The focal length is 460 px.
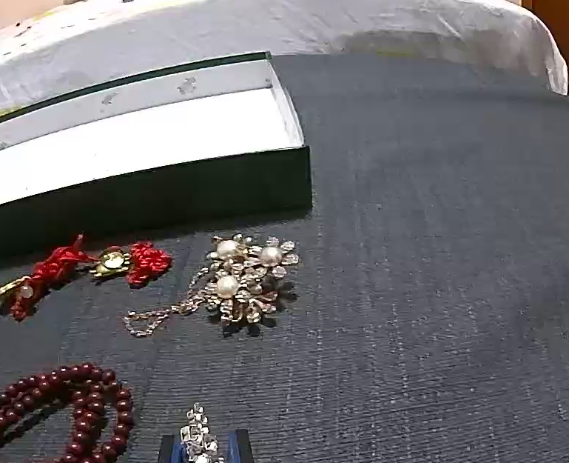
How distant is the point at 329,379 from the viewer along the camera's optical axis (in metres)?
0.151

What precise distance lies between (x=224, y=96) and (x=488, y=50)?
16.19 inches

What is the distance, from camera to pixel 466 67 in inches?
20.20

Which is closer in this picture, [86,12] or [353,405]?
[353,405]

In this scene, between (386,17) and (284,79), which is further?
(386,17)

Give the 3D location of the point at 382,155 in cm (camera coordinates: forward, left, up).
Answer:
(28.1, -6.2, 4.9)

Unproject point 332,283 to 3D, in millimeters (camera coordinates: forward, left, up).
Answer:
(190, -20, -21)

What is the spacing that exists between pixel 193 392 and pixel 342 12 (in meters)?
0.551

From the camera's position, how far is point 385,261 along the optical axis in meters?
0.200

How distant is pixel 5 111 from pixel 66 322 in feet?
1.921

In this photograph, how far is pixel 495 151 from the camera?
28.4cm

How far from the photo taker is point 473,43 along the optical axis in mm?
563

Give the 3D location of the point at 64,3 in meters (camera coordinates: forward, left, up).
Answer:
(1.755, 0.937, 1.130)

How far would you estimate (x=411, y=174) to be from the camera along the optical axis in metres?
0.261

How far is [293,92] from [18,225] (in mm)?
260

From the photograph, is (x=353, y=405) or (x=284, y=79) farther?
(x=284, y=79)

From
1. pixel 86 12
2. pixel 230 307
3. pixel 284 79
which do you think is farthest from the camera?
pixel 86 12

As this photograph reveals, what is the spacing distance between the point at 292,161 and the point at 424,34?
1.521 ft

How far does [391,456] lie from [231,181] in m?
0.145

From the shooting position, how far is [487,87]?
410 mm

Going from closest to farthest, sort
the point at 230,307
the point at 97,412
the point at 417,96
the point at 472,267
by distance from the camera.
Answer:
the point at 97,412 → the point at 230,307 → the point at 472,267 → the point at 417,96

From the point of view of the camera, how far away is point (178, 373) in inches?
6.19

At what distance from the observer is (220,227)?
23.0 centimetres
